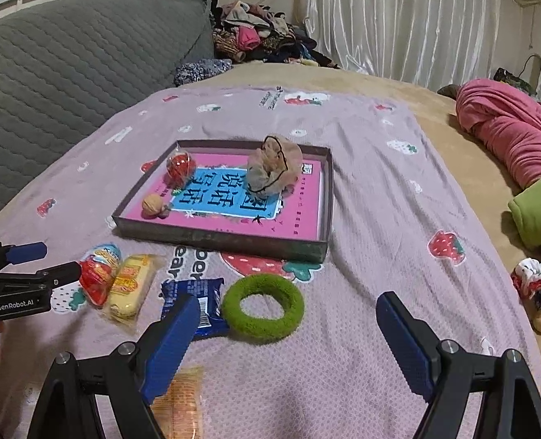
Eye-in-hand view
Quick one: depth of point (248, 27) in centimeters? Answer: Around 144.0 centimeters.
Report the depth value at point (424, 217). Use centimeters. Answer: Around 32.9 centimeters.
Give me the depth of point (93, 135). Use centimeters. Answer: Around 58.8 centimeters.
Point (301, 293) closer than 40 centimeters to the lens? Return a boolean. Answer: True
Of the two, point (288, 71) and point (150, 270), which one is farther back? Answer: Point (288, 71).
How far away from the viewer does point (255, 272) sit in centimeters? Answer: Around 28.1 centimeters.
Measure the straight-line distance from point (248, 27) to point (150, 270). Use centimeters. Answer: Around 187.5 centimeters.
